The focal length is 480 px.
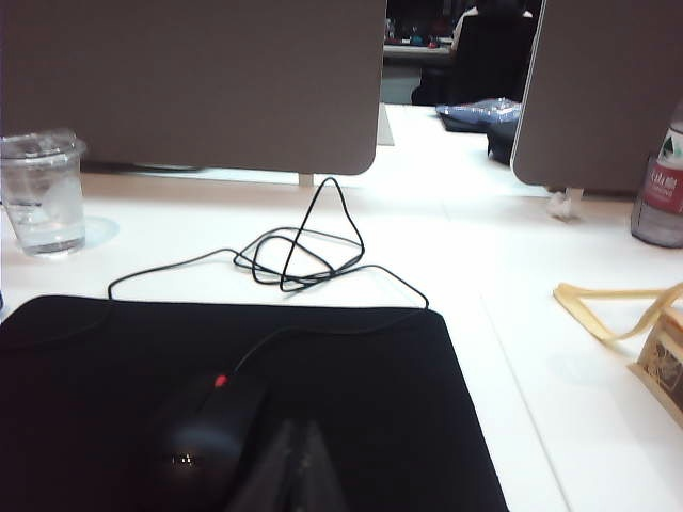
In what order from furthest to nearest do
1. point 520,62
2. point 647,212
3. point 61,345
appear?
point 520,62, point 647,212, point 61,345

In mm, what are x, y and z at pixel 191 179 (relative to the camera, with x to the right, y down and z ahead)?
(-236, -113, 736)

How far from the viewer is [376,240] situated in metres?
0.57

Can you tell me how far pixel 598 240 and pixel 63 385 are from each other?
585 millimetres

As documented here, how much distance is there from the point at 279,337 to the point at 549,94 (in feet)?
1.63

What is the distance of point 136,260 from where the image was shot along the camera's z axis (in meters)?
0.50

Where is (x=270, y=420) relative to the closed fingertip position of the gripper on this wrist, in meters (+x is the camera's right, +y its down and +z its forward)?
(-0.040, 0.069, 0.214)

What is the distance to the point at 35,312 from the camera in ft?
1.33

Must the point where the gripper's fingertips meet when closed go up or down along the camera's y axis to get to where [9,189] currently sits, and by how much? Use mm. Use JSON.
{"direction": "up", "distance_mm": 98}

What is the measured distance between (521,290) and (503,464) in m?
0.23

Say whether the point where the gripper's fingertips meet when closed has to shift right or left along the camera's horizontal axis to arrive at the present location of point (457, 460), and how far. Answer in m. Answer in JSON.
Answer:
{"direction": "right", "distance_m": 0.075}

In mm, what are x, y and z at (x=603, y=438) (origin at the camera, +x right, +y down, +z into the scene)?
(166, 120, 316)

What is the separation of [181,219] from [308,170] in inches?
8.06

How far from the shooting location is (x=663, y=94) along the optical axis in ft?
2.08

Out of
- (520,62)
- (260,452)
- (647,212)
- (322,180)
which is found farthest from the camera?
(520,62)

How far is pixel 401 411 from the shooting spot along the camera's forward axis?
32.5 cm

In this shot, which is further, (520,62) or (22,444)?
(520,62)

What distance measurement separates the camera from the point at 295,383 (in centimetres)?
34.3

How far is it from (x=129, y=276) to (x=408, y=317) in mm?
269

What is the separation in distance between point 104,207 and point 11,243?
0.12 metres

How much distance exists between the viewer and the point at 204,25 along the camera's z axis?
2.054 ft

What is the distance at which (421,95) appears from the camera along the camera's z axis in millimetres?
3397

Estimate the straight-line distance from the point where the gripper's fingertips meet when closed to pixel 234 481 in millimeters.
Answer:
186

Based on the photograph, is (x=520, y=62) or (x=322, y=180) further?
(x=520, y=62)

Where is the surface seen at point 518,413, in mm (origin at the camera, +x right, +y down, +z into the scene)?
(116, 108, 332)

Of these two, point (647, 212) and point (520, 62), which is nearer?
point (647, 212)

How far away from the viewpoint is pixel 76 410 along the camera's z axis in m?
0.31
